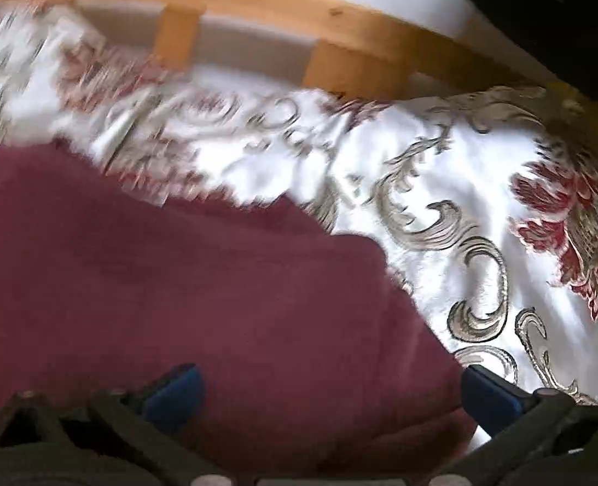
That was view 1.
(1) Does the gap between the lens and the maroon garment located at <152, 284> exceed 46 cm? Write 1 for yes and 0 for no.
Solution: 0
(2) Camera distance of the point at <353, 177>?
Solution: about 30.8 cm
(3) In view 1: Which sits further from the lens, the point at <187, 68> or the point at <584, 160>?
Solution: the point at <187, 68>
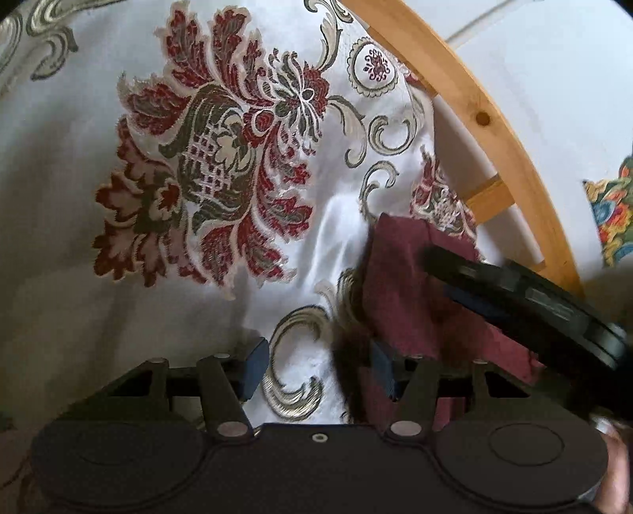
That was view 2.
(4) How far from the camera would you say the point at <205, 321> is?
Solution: about 14.2 cm
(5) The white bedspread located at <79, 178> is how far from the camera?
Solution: about 8.1 cm
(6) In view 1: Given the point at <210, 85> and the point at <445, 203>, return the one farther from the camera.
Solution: the point at <210, 85>
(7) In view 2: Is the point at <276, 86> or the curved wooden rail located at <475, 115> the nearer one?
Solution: the point at <276, 86>
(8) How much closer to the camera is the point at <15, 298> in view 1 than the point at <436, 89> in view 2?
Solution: 10.8 cm
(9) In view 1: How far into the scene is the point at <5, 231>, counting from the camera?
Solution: about 20.6 cm
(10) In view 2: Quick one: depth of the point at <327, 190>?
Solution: about 22.0 cm
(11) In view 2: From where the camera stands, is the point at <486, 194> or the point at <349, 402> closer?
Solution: the point at <349, 402>
